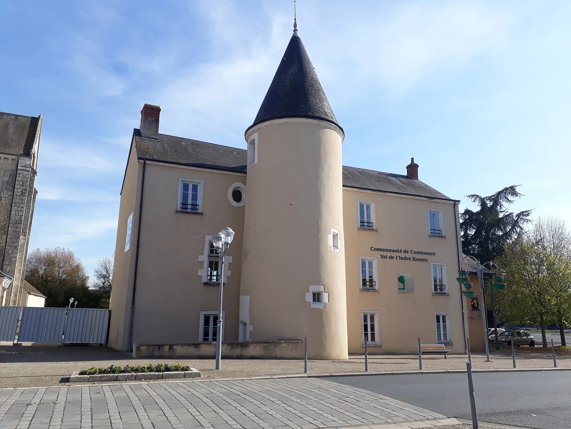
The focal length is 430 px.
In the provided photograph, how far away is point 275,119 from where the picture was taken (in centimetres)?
1798

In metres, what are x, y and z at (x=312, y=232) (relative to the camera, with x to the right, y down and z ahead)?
(1.04, 0.69, 16.91)

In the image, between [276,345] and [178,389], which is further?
[276,345]

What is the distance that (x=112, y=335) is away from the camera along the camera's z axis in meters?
19.5

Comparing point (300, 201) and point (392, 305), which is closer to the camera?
point (300, 201)

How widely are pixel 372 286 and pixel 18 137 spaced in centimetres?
2707

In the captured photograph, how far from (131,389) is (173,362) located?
4.27 m

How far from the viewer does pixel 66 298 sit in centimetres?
4750

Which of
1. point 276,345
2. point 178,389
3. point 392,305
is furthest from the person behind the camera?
point 392,305

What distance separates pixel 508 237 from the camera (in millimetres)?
37844

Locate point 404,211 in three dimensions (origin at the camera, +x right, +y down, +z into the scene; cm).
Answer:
(630, -18, 2303)

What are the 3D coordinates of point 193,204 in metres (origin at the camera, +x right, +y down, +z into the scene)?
(-4.02, -0.44, 18.88)

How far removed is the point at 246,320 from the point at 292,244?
3.60m

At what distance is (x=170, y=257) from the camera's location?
704 inches

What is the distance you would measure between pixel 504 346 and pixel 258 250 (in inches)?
808

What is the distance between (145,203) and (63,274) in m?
44.6

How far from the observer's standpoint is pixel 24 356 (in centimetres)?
1435

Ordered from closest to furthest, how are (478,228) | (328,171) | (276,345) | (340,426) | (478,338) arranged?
(340,426) → (276,345) → (328,171) → (478,338) → (478,228)

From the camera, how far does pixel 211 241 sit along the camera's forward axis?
18.9 m

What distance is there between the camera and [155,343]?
15.2 metres

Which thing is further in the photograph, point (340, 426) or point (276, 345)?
point (276, 345)

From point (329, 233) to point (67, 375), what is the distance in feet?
34.4

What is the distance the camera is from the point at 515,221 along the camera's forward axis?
37.9 meters
